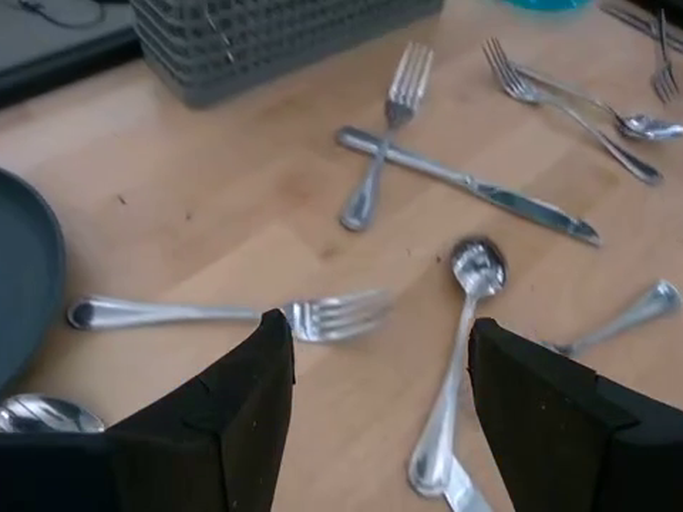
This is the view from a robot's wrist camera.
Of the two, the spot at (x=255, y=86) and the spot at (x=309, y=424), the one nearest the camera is the spot at (x=309, y=424).
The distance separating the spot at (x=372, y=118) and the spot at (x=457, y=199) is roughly 4.0 in.
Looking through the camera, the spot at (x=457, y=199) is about 13.7 in away.
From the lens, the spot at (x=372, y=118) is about 15.1 in away.
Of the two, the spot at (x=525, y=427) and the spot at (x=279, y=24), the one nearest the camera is the spot at (x=525, y=427).
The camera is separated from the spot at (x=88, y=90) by 14.1 in.
